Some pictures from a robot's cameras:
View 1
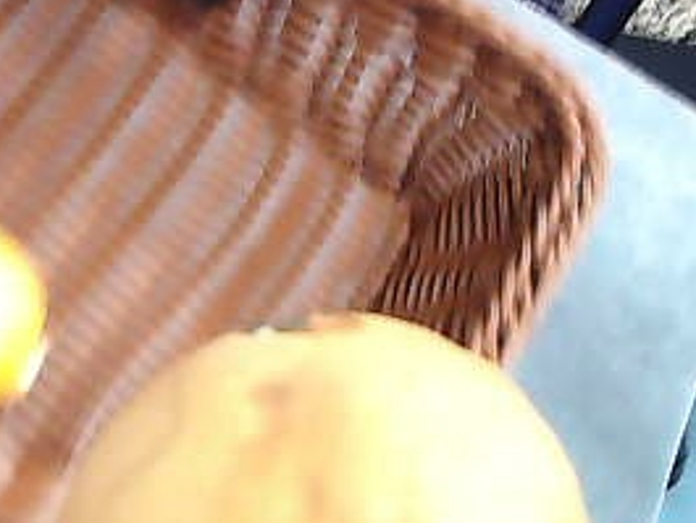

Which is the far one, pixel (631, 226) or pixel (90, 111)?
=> The farther one is pixel (631, 226).
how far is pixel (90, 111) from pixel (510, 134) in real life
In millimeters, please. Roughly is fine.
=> I'd say 142 mm.
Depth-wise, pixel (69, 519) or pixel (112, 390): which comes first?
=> Closer: pixel (69, 519)
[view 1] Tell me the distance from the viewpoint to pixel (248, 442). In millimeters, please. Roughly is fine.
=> That's 100 mm.
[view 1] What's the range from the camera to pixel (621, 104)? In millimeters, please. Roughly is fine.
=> The depth is 756 mm.
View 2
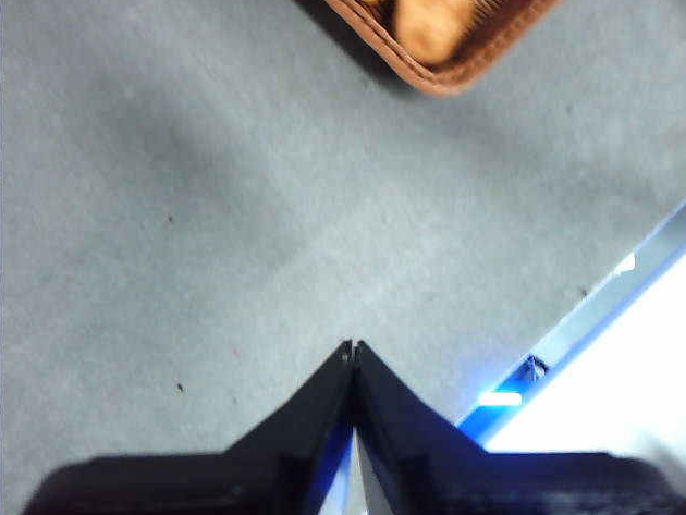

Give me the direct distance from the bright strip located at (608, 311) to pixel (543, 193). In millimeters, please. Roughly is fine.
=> Estimated: 112 mm.
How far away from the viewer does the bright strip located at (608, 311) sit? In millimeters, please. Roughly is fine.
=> It's about 407 mm away.
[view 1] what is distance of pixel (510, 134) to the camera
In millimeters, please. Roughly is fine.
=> Pixel (510, 134) sits about 410 mm away.
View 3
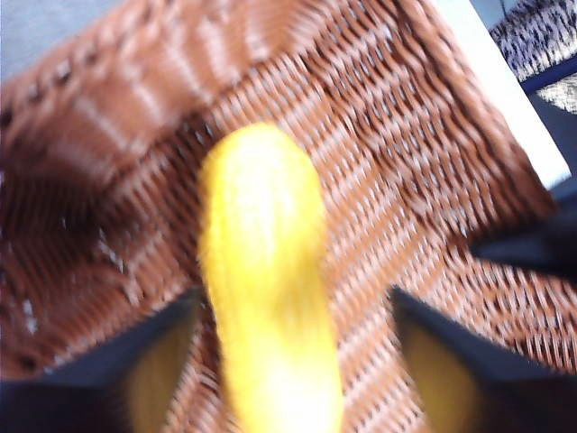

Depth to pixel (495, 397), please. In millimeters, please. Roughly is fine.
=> Roughly 96 mm.
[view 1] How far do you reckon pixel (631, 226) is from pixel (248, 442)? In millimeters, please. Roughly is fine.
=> 601 mm or so.
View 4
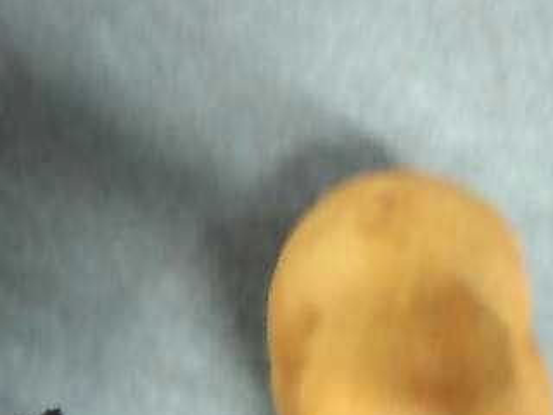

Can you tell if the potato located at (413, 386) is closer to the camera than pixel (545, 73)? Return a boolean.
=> True
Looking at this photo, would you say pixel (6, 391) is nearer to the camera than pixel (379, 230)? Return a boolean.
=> False
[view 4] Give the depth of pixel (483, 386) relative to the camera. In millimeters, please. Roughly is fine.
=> About 145 mm from the camera.
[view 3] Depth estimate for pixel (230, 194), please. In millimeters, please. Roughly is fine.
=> About 181 mm.
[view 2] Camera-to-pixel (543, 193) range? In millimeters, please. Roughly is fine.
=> I'd estimate 416 mm.
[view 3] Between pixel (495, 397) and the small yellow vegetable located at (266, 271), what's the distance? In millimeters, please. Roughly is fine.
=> It's about 104 mm.
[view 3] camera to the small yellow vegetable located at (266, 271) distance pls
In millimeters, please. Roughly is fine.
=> Approximately 179 mm.
